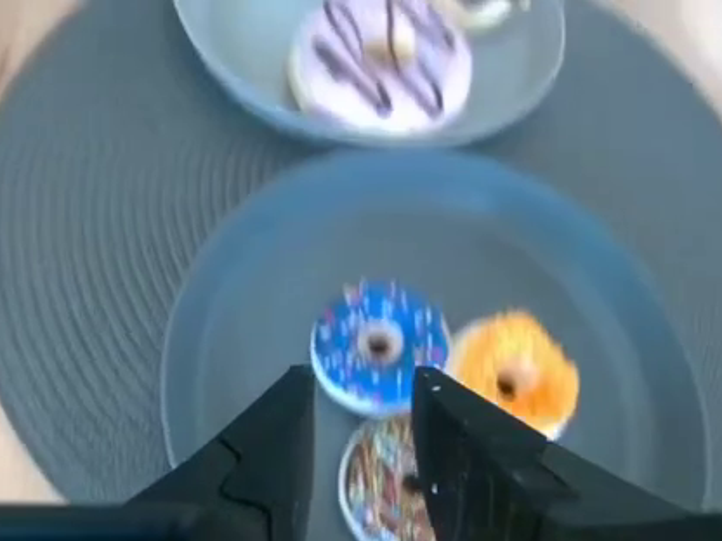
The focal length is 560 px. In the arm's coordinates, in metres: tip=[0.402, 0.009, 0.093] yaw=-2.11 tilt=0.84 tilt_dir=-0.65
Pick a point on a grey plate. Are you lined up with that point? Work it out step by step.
Grey plate: pixel (433, 219)
Going straight down, the gripper lands at: (296, 494)
Gap right in the image ≈ 0.059 m
Gap up in the image ≈ 0.116 m
Image right, in the arm's axes = (cos(yaw), sin(yaw)) = (cos(-2.11), sin(-2.11)) = (-0.513, -0.858)
Image up, in the arm's axes = (-sin(yaw), cos(yaw)) = (0.858, -0.513)
Move = gap right · image right + gap up · image up = 0.059 · (-0.513, -0.858) + 0.116 · (0.858, -0.513) = (0.069, -0.110) m
Target = tip + move = (0.402, 0.009) + (0.069, -0.110) = (0.471, -0.101) m
Length of the move = √(0.069² + (-0.110)²) = 0.130 m
Lined up (within 0.02 m)? 0.130 ≥ 0.02, so no
